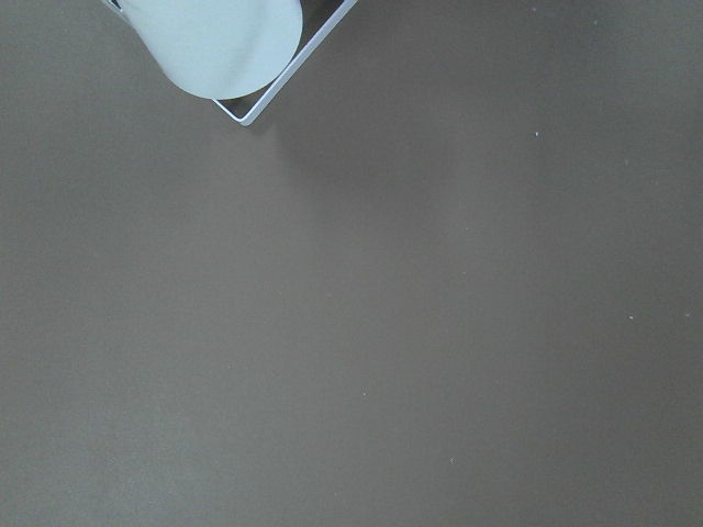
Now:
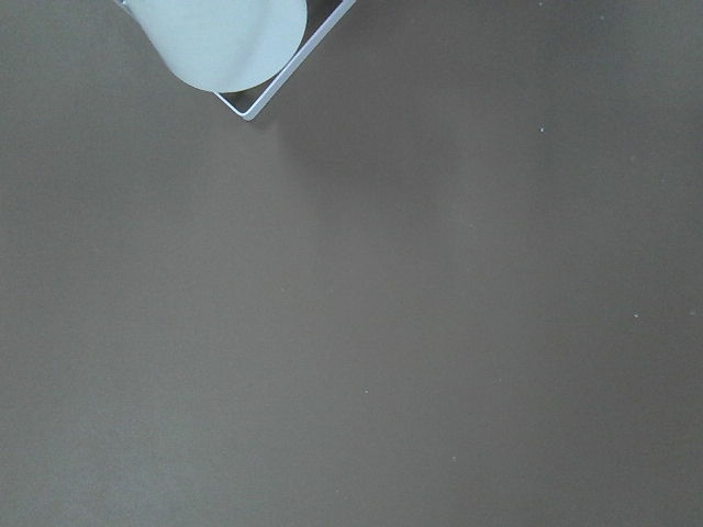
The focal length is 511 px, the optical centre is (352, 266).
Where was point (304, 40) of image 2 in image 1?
[300, 47]
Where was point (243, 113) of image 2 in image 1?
[240, 119]
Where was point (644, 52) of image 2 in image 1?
[637, 56]
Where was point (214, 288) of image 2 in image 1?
[213, 292]
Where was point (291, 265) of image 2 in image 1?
[289, 269]
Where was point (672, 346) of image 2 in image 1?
[668, 348]
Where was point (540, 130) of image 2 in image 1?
[536, 134]
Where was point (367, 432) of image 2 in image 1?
[365, 434]
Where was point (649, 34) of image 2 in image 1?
[642, 39]
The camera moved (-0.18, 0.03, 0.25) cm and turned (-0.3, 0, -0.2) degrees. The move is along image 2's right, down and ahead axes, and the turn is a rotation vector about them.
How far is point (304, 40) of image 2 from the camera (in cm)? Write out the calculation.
In image 1: (300, 47)
Lens distortion: small
Corrected for the turn = (300, 47) rotated by (0.3, 0, 0.2) degrees = (301, 44)
Shift in y = 44 - 40 = 4 px, too small to triangulate
Depth by eye ≈ 31.7 cm
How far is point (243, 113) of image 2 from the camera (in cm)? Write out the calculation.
In image 1: (240, 119)
Lens distortion: small
Corrected for the turn = (240, 119) rotated by (0.3, 0, 0.2) degrees = (240, 116)
Shift in x = 240 - 243 = -3 px, too small to triangulate
Depth by eye ≈ 32.1 cm
